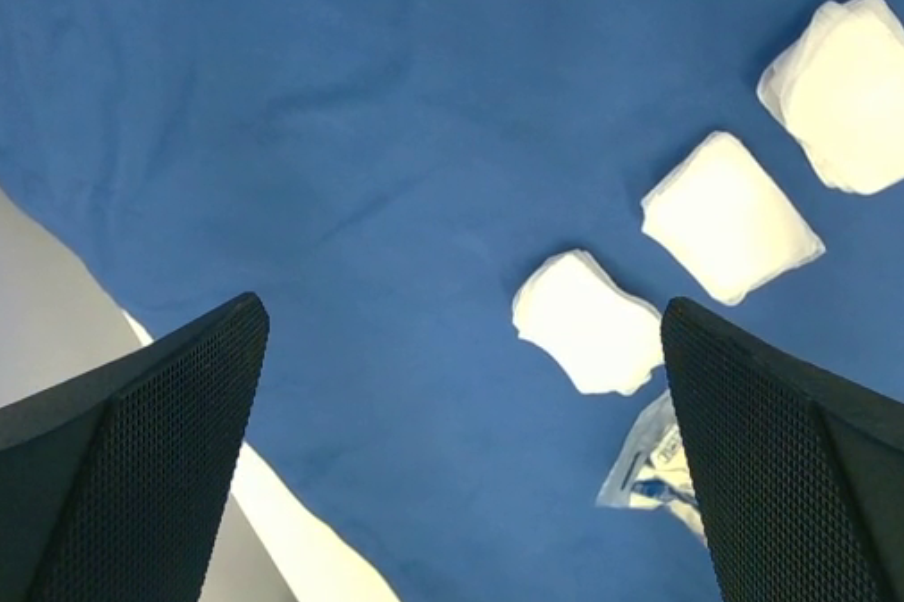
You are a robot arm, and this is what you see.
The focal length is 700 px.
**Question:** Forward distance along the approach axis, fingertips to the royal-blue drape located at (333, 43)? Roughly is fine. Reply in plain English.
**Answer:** Looking down the gripper's axis, the fingertips are behind the royal-blue drape located at (333, 43) by 20 cm.

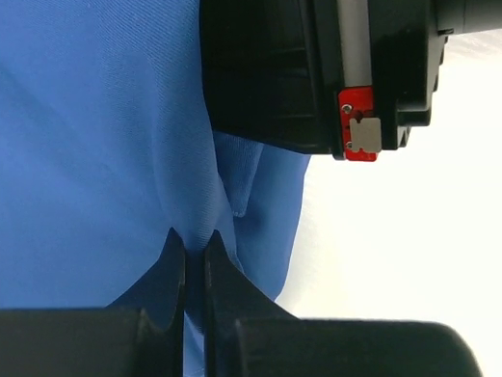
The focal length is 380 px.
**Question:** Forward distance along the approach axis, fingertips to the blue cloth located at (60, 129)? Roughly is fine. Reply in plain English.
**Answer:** Looking down the gripper's axis, the fingertips are behind the blue cloth located at (60, 129) by 4 cm.

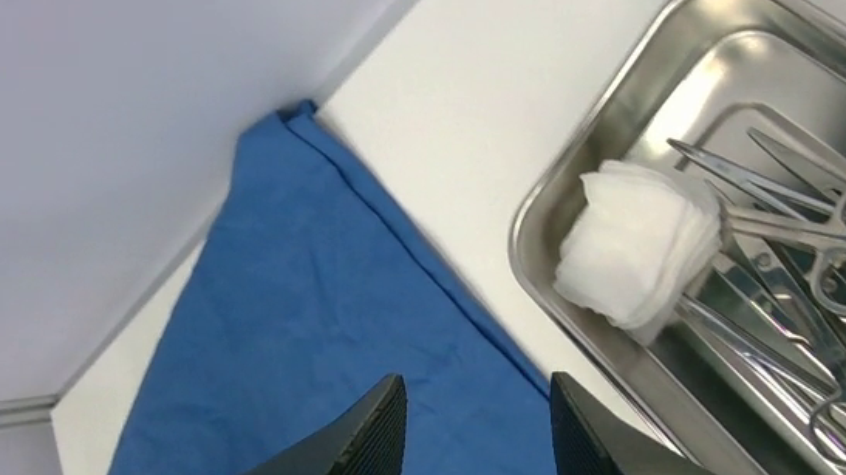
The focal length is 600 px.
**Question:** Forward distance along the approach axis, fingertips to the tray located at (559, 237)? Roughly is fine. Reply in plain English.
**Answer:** Looking down the gripper's axis, the fingertips are behind the tray located at (559, 237) by 15 cm.

